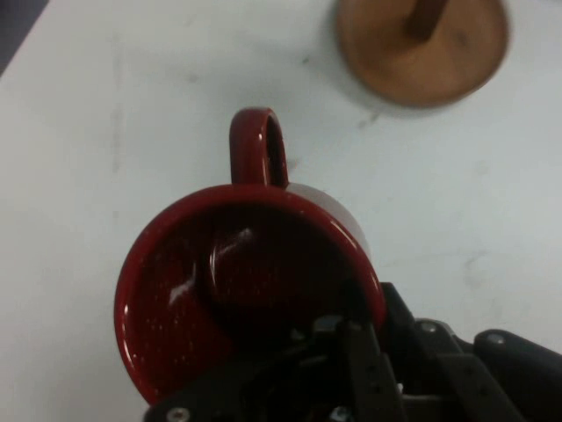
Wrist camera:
Along the viewing direction, how far away is the surface at (356,81)? Use a full sentence. -> In this image, the depth of the surface at (356,81) is roughly 0.454 m.
Depth estimate for the red mug at (238,291), please. Use a full sentence. -> Looking through the camera, the red mug at (238,291) is about 0.220 m away.
Measure the straight-line distance from the red mug at (238,291) to the surface at (356,81). Use a full sentence. -> The distance separating the red mug at (238,291) and the surface at (356,81) is roughly 0.287 m.
Depth-wise, the surface at (262,258) or the surface at (84,228): which comes first? Use a full sentence. -> Looking at the surface at (262,258) and the surface at (84,228), what sits nearer the lens is the surface at (262,258).
What is the distance between the surface at (286,80) and the surface at (262,258), measured point to point? Use a full sentence. -> A straight line from the surface at (286,80) to the surface at (262,258) would be 0.275 m long.
Tell me how far it is between the surface at (206,52) and the surface at (549,115). Use a full sentence. -> The direct distance between the surface at (206,52) and the surface at (549,115) works out to 0.294 m.
Checking: how far is the surface at (480,324) from my camera right now? Use a full sentence. -> The surface at (480,324) appears at a camera distance of 0.410 m.
How far is the surface at (480,324) located from the surface at (84,228)? Use a full sentence. -> As the crow flies, the surface at (480,324) to the surface at (84,228) is 0.323 m.
